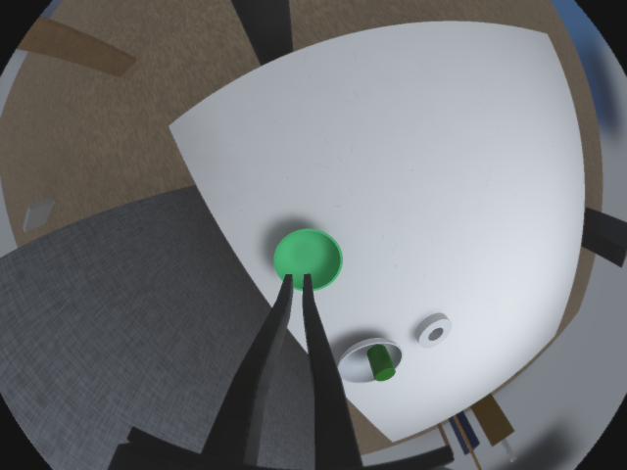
Q1. How far back from the lens is the bowl at (309, 258)? In centimeters, please.
A1. 27.6 centimeters

Q2. How far back from the lens is the surface at (297, 284)? In centimeters, please.
A2. 27.1 centimeters

Q3. How far back from the lens is the cylinder at (380, 362)? In centimeters, please.
A3. 29.3 centimeters

